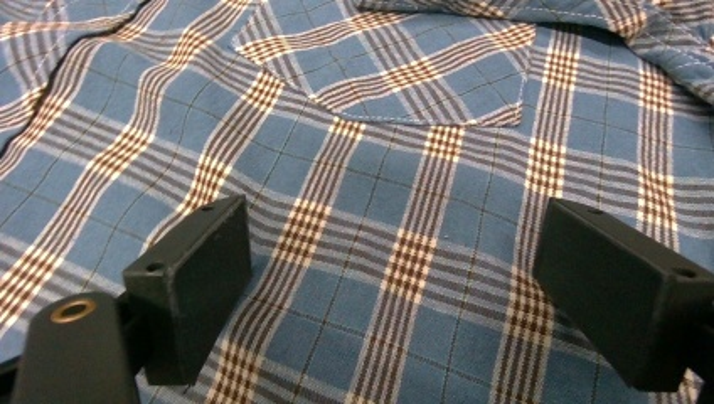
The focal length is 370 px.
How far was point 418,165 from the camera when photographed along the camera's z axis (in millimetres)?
140

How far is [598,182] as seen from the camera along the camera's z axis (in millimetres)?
134

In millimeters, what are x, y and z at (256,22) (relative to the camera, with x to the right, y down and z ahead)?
(-49, -88, 178)

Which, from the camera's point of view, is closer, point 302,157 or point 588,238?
point 588,238

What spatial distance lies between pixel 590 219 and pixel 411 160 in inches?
2.82

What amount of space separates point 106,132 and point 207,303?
119 millimetres

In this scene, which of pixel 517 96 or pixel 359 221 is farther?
pixel 517 96

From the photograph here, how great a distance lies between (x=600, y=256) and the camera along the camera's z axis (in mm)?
76

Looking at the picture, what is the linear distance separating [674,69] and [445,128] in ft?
0.340

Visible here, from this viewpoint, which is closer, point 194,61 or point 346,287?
point 346,287

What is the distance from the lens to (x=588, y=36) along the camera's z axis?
174 millimetres

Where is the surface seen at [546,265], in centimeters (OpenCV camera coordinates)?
(4.8, 1.6, 9.2)

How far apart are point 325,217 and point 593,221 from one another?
7.4cm

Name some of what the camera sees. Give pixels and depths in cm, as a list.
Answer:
- chest pocket (403, 76): 16.4 cm

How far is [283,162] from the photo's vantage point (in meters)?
0.141

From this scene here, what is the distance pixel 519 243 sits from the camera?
11.0cm

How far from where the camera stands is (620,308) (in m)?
0.071

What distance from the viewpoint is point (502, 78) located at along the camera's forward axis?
16.1cm
